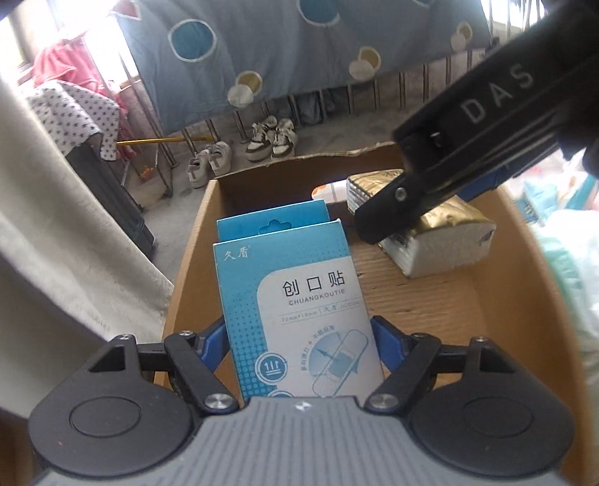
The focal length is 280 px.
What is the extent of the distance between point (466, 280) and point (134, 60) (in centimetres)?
145.4

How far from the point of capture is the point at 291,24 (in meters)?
0.888

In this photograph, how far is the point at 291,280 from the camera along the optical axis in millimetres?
120

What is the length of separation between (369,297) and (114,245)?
612 millimetres

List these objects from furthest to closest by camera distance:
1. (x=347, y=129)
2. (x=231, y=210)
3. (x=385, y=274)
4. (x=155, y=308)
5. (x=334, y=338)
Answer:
(x=347, y=129)
(x=155, y=308)
(x=231, y=210)
(x=385, y=274)
(x=334, y=338)

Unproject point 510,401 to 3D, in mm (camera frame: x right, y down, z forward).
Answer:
(50, 36, 46)

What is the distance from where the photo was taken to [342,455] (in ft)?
0.134

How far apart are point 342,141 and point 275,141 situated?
12.02 inches

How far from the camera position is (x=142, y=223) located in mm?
956

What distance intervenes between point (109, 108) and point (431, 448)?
1.110 m

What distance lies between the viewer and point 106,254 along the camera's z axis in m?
0.551

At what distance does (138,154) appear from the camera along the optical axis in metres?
1.285

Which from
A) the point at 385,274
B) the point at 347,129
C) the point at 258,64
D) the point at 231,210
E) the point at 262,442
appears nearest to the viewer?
the point at 262,442

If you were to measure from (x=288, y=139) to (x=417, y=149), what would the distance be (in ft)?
3.815

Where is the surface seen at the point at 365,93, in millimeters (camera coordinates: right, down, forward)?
(324, -823, 1233)

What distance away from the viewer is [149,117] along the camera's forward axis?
1.165 meters

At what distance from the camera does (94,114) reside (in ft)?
2.117

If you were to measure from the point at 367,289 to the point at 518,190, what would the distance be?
0.894 feet

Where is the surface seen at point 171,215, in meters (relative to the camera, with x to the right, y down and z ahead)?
(-0.582, -0.173, 1.140)

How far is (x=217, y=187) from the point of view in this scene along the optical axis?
30.2cm

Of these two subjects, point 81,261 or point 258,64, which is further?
point 258,64

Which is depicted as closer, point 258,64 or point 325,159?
point 325,159

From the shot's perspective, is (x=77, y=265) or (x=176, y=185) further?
(x=176, y=185)
